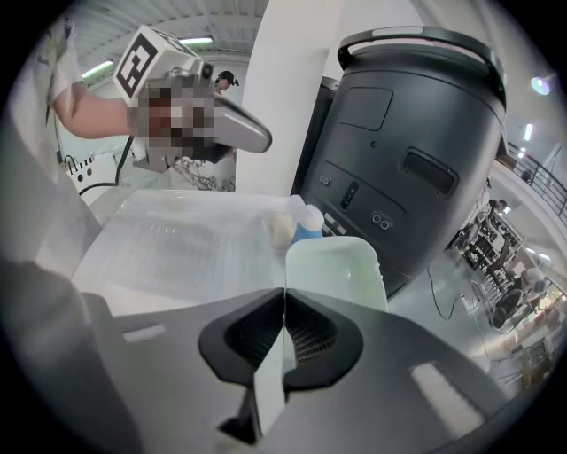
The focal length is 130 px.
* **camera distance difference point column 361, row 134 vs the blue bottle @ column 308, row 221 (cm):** 14.0
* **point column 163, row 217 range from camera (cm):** 23.8
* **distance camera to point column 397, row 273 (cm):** 29.2
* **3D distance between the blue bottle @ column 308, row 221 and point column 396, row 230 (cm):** 27.1
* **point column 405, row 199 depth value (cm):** 24.5
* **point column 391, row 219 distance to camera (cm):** 28.2
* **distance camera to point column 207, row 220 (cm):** 27.3
